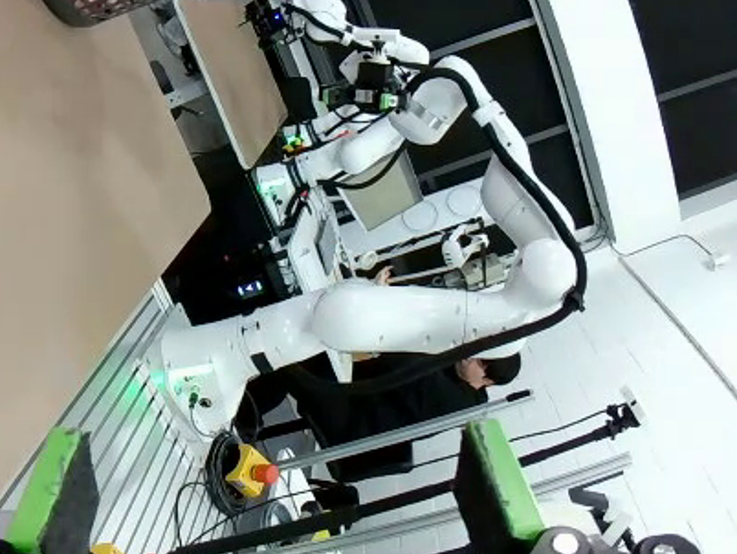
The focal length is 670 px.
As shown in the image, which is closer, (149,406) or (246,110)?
(149,406)

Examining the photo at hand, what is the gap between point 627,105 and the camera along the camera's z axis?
4635 millimetres

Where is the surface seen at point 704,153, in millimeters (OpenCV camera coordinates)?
(2750, -962, 4864)

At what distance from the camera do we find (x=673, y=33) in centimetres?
443.5

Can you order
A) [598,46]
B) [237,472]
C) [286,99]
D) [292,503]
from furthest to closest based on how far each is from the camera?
1. [598,46]
2. [286,99]
3. [292,503]
4. [237,472]

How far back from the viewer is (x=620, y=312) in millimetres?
4481

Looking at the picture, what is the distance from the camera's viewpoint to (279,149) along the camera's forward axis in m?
2.639

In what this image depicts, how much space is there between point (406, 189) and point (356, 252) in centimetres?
44.8

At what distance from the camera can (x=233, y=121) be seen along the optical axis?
2.040m

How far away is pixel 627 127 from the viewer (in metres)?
4.709

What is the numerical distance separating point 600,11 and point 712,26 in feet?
3.226

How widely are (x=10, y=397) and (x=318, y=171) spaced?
5.649 ft

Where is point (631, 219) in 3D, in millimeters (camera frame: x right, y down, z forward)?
(2108, -441, 5020)

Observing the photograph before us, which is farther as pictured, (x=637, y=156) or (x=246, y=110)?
(x=637, y=156)

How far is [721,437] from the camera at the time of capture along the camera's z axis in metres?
3.079

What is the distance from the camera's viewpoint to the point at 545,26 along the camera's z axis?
15.160 ft

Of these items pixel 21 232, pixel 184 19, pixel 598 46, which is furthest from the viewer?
pixel 598 46

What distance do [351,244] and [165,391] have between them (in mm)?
2272

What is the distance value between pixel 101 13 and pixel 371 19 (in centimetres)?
407.5

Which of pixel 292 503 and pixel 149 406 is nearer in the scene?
pixel 149 406

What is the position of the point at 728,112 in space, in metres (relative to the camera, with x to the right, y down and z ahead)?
(2.934, -1.268, 4.709)

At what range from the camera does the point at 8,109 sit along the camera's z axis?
64.5cm

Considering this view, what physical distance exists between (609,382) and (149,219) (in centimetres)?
356.1
